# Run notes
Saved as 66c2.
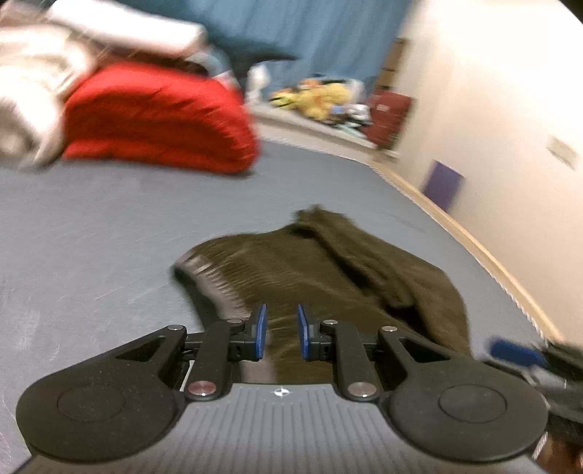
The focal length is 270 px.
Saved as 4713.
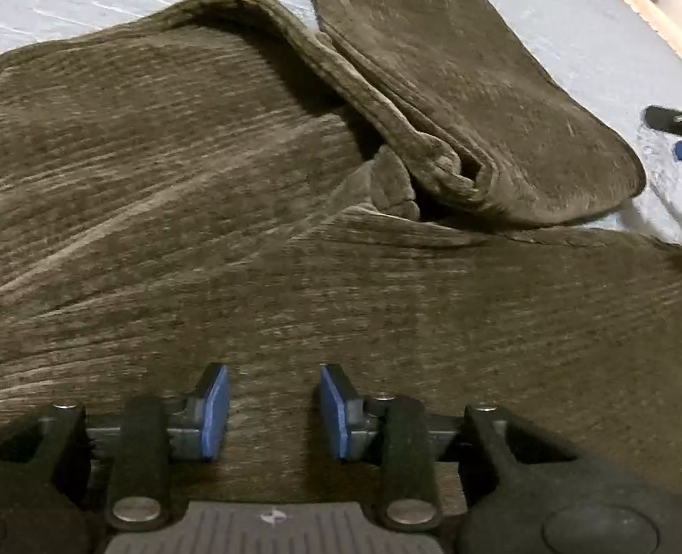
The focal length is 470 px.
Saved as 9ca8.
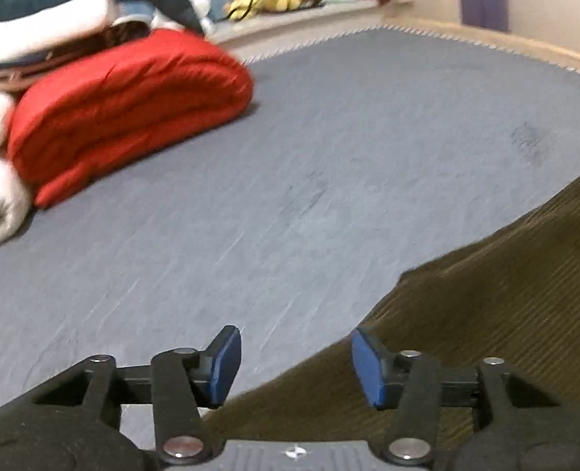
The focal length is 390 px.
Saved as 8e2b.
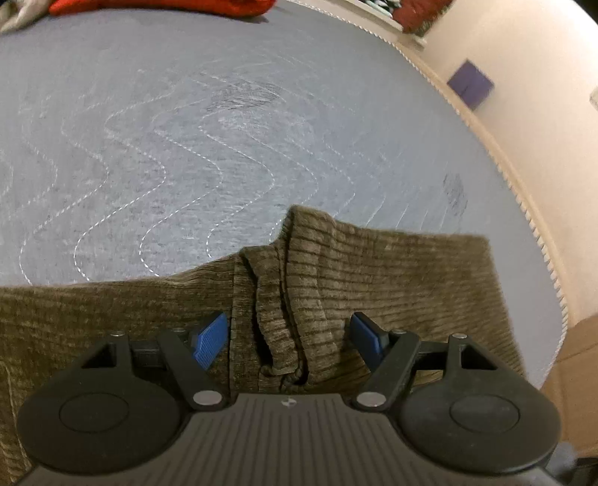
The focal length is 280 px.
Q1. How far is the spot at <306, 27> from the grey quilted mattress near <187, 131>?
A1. 717 mm.

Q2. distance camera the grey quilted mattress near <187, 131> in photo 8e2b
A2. 259 mm.

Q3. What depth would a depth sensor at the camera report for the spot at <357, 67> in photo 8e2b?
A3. 600 mm.

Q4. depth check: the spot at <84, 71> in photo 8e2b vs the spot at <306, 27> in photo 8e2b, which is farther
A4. The spot at <306, 27> in photo 8e2b.

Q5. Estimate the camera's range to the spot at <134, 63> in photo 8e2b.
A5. 281 mm.

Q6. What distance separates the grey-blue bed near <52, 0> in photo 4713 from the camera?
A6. 294 mm.

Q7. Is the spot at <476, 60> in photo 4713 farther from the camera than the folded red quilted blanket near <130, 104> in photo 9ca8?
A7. No.

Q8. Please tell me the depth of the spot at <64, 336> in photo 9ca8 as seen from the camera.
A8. 434 mm.

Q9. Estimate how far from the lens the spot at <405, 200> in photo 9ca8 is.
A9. 516 mm.

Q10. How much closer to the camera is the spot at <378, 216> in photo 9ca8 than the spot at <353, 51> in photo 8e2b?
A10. 190 mm.

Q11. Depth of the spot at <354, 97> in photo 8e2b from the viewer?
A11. 473 mm.

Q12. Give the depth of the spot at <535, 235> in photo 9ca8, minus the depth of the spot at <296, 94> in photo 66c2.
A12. -1167 mm.

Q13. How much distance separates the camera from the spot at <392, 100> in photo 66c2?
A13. 1393 mm.

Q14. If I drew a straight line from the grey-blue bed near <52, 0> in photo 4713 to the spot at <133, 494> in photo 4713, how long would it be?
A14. 419 mm.

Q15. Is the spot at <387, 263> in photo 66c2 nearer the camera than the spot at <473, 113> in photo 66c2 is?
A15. Yes.

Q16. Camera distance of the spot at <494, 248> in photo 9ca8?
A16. 326 mm.

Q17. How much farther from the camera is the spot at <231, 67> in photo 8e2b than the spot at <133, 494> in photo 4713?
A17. 297 mm.

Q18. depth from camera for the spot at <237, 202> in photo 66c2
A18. 667 mm.

